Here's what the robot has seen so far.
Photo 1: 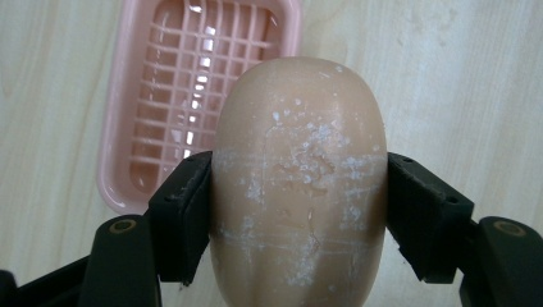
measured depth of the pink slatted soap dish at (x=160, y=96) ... 153 mm
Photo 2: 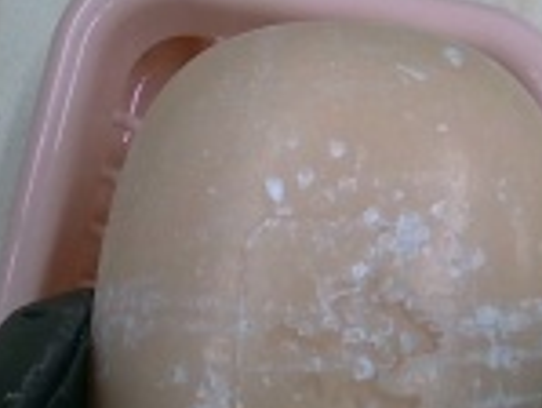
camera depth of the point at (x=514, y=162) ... 83 mm
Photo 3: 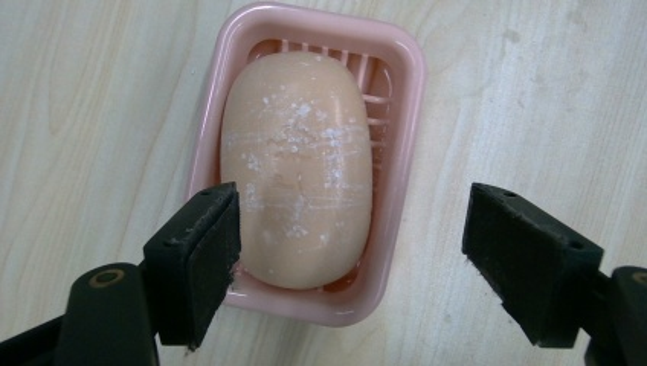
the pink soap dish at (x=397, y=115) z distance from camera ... 131 mm
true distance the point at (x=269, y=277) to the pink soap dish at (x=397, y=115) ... 80 mm
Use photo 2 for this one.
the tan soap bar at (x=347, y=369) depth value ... 73 mm
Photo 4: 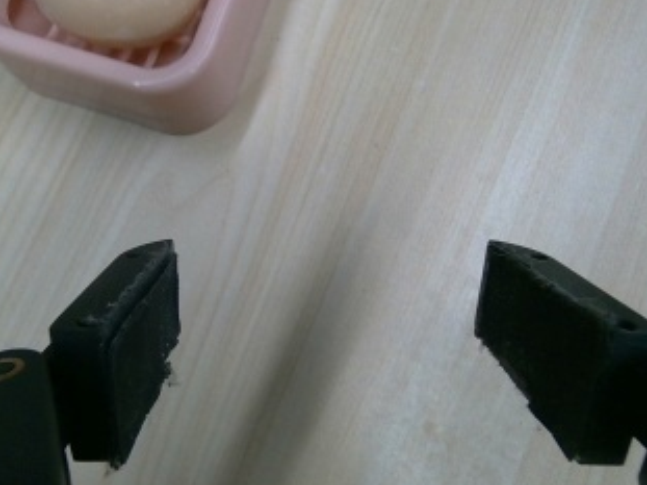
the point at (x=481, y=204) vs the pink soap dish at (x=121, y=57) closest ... the pink soap dish at (x=121, y=57)
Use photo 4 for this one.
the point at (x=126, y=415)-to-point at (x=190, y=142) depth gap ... 89 mm
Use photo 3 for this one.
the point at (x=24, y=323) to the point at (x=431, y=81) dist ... 234 mm
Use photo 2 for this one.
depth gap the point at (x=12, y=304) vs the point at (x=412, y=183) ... 50 mm
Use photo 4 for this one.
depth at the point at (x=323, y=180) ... 161 mm
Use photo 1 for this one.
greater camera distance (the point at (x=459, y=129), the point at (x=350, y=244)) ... the point at (x=459, y=129)
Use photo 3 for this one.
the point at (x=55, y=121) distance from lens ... 164 mm
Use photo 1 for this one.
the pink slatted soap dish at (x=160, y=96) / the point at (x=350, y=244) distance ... 126 mm
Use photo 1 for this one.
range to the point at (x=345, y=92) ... 80 mm
